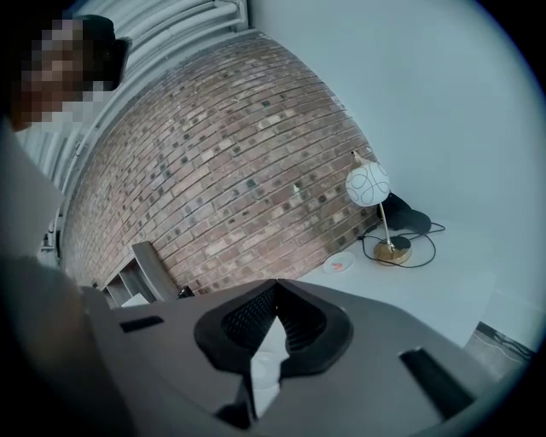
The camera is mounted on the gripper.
The distance between the lens and pixel [274, 146] is 575 mm.
Pixel [278, 235] appears at a camera distance of 605 mm.
Measured from the camera, pixel [175, 254] is 580 mm away.
As far as I can tell, pixel [393, 208] is 492 mm from the camera.
From the viewpoint of this photo, pixel [230, 205] is 581 mm away.
The estimated depth of pixel [258, 212] from the camera is 591 mm.
